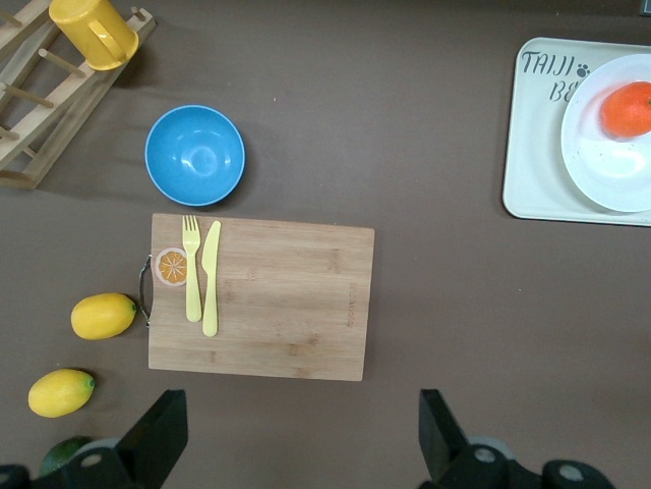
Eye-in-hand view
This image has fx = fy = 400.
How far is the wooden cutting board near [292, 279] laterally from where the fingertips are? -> 4.5 centimeters to the left
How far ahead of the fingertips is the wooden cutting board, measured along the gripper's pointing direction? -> 42.5 centimeters
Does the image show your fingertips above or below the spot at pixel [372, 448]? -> above
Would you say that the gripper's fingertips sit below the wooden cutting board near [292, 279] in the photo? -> yes
